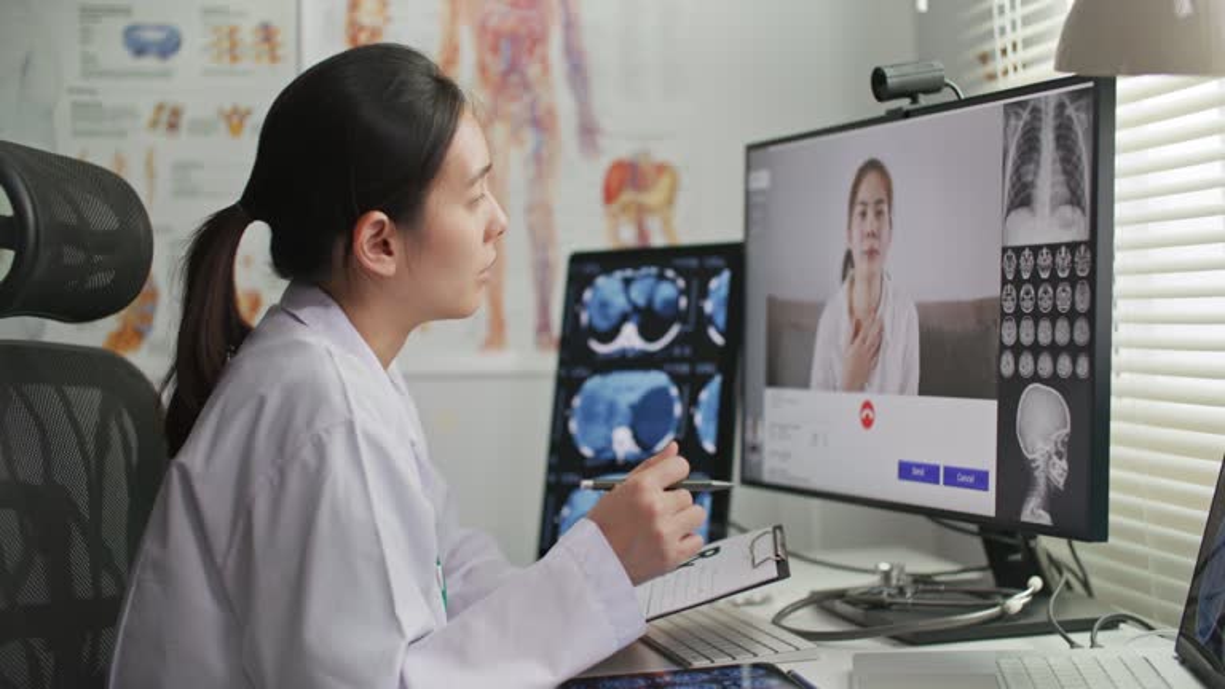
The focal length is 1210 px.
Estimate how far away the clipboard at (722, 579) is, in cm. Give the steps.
Edge pixels: (637, 596), (786, 549)
Actual size ≈ 16.2 cm
Size in pixels = sqrt((786 - 637)^2 + (596 - 549)^2) = 156 px
Depth = focal length * actual size / size in pixels = 1210 * 16.2 / 156 = 125.7 cm
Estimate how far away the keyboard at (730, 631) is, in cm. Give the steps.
Edge pixels: (646, 644), (799, 636)
Actual size ≈ 15.6 cm
Size in pixels = sqrt((799 - 646)^2 + (644 - 636)^2) = 153 px
Depth = focal length * actual size / size in pixels = 1210 * 15.6 / 153 = 123.4 cm
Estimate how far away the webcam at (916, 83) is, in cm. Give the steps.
Edge pixels: (872, 93), (957, 84)
Actual size ≈ 10.2 cm
Size in pixels = sqrt((957 - 872)^2 + (93 - 84)^2) = 85 px
Depth = focal length * actual size / size in pixels = 1210 * 10.2 / 85 = 145.2 cm
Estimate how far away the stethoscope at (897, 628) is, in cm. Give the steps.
Edge pixels: (771, 620), (1029, 603)
Actual size ≈ 29.2 cm
Size in pixels = sqrt((1029 - 771)^2 + (620 - 603)^2) = 259 px
Depth = focal length * actual size / size in pixels = 1210 * 29.2 / 259 = 136.4 cm
